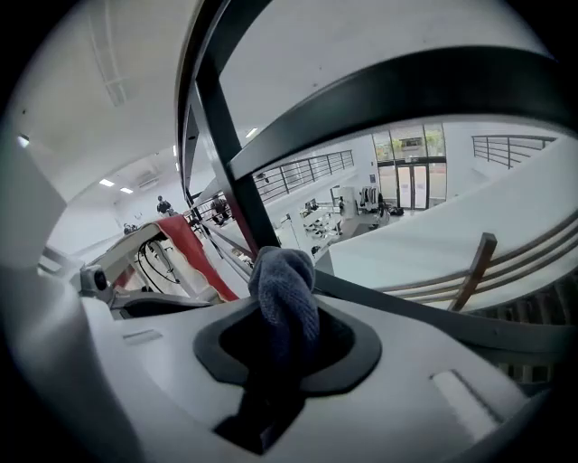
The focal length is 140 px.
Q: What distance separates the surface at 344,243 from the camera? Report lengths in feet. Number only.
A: 6.5
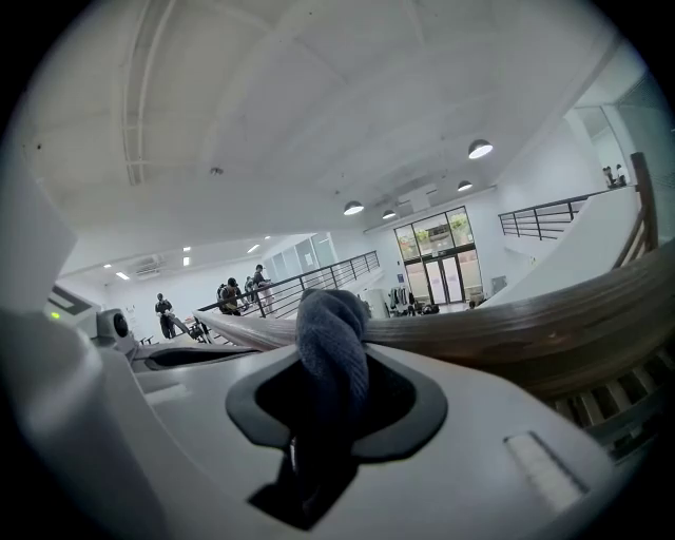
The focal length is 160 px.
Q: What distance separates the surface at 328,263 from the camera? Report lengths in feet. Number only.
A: 18.3
